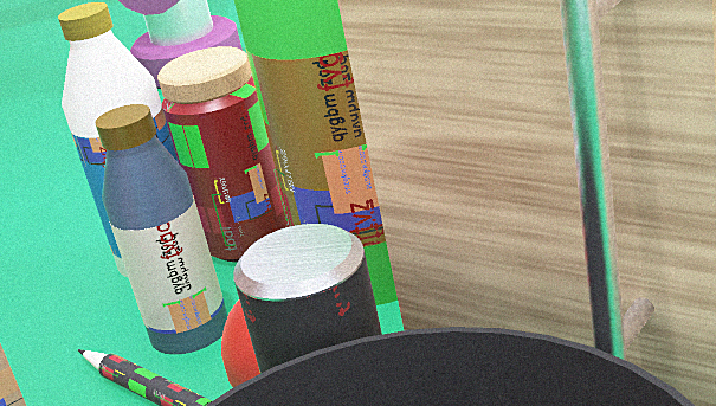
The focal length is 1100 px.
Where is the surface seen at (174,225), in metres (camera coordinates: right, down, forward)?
(-0.099, 0.012, 0.596)

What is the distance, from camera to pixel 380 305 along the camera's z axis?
2.087ft

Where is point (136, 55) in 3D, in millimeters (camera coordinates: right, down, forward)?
(-205, -137, 1019)

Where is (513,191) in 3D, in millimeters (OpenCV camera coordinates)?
(59, -4, 421)

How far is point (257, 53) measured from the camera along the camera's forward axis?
58.3cm

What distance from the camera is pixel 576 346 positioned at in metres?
0.382

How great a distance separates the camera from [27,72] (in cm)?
114.1

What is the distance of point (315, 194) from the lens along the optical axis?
608mm

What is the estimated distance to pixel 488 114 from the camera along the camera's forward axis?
410 millimetres

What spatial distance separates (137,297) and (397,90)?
0.842 ft

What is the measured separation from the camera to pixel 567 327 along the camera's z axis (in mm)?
439

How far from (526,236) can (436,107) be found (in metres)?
0.061

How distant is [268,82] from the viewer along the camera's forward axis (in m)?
0.587

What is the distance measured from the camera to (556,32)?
1.234ft
